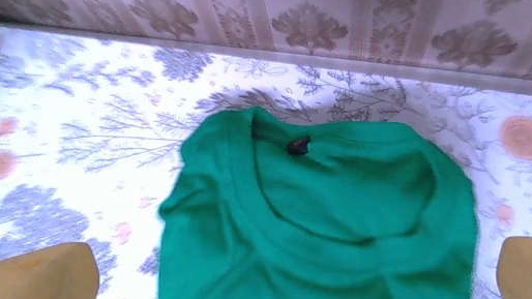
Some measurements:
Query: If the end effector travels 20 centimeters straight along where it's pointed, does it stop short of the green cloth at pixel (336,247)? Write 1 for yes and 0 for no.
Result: 0
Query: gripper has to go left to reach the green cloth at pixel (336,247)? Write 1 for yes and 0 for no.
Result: 0
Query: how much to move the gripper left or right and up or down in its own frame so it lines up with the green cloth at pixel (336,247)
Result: right: 2.9 centimeters and down: 12.5 centimeters
